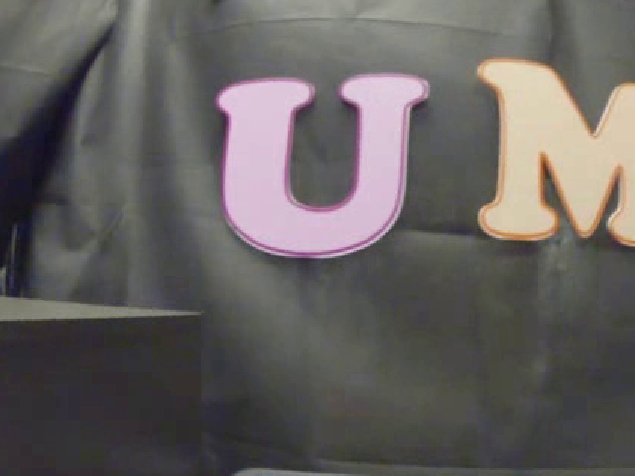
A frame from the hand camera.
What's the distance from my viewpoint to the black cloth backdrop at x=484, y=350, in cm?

63

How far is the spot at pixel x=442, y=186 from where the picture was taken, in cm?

65

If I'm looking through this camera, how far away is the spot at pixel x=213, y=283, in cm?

71

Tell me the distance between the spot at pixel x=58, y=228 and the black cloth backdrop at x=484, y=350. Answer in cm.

68

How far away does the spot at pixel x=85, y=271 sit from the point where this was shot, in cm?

70

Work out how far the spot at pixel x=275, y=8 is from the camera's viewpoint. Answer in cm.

74

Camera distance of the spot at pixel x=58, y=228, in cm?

71

